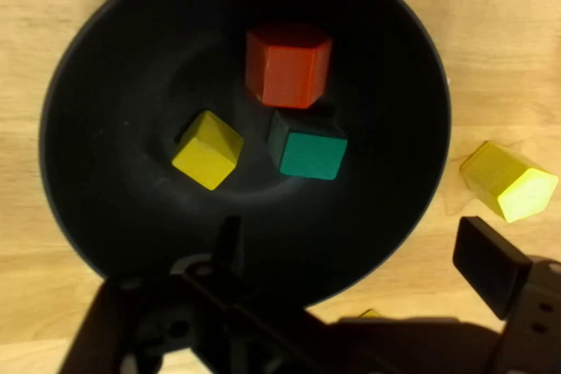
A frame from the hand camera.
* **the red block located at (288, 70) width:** 3.8 cm.
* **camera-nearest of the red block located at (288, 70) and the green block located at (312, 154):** The red block.
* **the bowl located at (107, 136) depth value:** 18.0 cm.
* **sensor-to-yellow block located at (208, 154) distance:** 19.7 cm.
